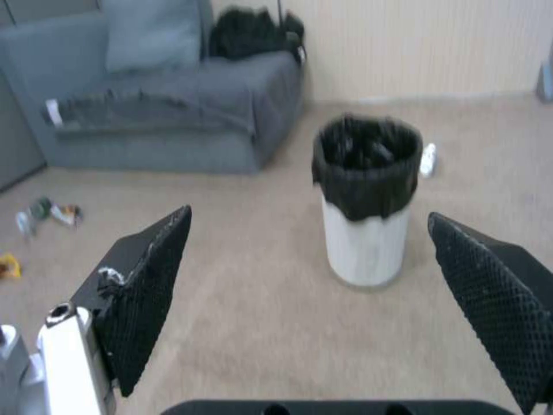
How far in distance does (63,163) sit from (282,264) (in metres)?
1.54

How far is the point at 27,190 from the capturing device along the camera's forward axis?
148.5 cm

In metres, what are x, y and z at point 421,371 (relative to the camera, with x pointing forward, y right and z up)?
(0.541, 0.278, -0.228)

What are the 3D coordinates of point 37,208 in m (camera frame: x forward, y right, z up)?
(1.248, -1.063, 0.014)

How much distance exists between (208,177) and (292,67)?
0.60 m

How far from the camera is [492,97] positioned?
143.6 centimetres

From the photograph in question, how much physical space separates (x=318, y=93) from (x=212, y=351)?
1432 mm

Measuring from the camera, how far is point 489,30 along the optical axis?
1.37 m

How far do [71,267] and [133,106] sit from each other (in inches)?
22.90

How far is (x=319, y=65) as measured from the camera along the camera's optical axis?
1.69 metres

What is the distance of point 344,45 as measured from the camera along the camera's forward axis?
160.6 cm

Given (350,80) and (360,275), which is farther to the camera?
(350,80)

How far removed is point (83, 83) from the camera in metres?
1.66

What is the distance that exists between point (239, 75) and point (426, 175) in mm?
789

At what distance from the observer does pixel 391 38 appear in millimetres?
1521

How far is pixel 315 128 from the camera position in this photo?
4.871 ft

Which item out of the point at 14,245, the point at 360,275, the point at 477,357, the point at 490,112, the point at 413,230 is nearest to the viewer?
the point at 477,357

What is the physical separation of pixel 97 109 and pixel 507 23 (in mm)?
1977

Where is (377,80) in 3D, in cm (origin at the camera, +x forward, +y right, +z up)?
(162.4, 57.8, 56.7)

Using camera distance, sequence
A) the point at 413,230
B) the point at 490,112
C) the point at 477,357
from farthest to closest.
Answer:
the point at 490,112
the point at 413,230
the point at 477,357

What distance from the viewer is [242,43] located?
1.53 meters

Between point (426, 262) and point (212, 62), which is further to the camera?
point (212, 62)
